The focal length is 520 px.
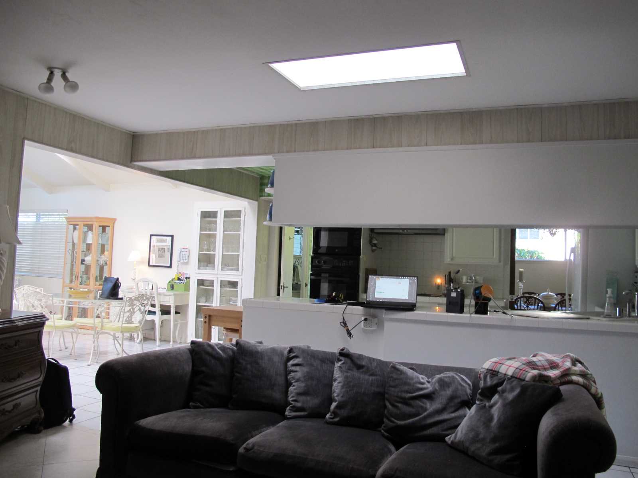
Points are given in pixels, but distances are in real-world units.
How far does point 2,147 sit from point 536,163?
4069 millimetres

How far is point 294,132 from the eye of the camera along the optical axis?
4.65 m

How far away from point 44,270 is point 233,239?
163 inches

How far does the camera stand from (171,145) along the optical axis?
518 centimetres

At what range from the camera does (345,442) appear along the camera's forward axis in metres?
2.47

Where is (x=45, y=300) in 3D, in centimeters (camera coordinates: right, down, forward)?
(-392, 88, 741)

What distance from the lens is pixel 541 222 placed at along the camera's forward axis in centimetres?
389

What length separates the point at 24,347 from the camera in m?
3.74

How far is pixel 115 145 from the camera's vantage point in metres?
5.14

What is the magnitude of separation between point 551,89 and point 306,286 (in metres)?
5.35

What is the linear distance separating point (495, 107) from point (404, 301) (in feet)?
5.49

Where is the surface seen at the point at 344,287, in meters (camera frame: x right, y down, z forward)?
(0.34, 0.64, 6.79)

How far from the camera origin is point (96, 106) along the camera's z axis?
4.39 meters

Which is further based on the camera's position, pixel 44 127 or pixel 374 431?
pixel 44 127

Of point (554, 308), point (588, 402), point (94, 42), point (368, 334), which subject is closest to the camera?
point (588, 402)

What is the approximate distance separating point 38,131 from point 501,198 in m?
3.78

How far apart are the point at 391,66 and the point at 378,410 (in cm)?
209

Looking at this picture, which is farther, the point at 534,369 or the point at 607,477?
the point at 607,477

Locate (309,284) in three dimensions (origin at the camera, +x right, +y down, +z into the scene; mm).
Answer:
(-141, 687, 7777)

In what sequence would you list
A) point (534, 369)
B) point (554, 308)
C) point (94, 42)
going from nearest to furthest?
1. point (534, 369)
2. point (94, 42)
3. point (554, 308)

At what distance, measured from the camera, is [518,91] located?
142 inches

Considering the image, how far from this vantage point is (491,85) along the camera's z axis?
3.51 metres

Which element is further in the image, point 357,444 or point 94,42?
point 94,42
